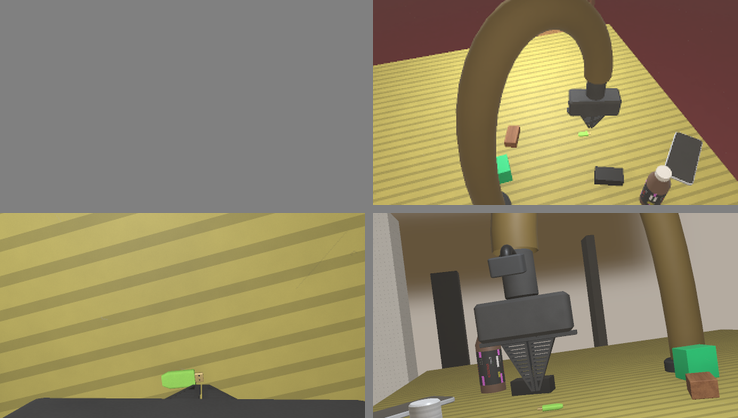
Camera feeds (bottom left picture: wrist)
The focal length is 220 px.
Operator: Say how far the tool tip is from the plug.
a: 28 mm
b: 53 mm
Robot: a: 28 mm
